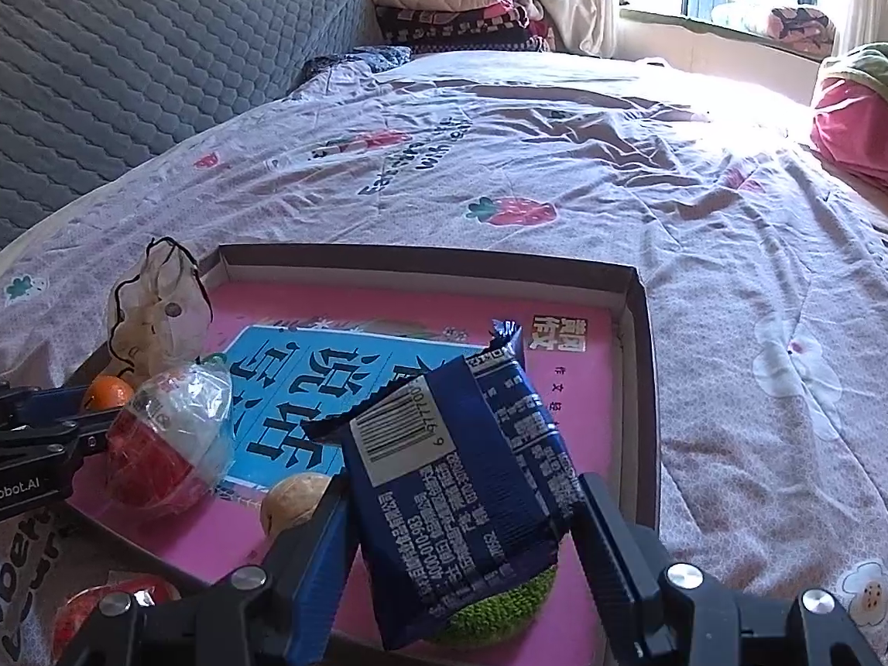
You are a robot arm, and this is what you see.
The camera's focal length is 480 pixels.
Query: In camera-relative terms, what left/right, up/down and forward/back movement carries the blue snack packet at pixel 466,489 to the position of the grey quilted headboard at pixel 217,11? Measure in cm.
Result: 59.1 cm to the left, then 85.5 cm up, then 67.0 cm forward.
Query: Would a robot that picked up the blue snack packet at pixel 466,489 and carried it to the shallow pink-lined tray at pixel 204,542 need to move it farther from the camera or closer to the camera?
Result: Farther.
Query: In the image, is the shallow pink-lined tray at pixel 204,542 up or down from the grey quilted headboard at pixel 217,11?
Result: Down.
Query: Without touching the camera, which way should the shallow pink-lined tray at pixel 204,542 be moved sideways so that it's centred horizontally in the frame?
Result: Right.
Query: Is the blue snack packet at pixel 466,489 narrower than a width of 8.8 cm? Return a boolean.
Result: True
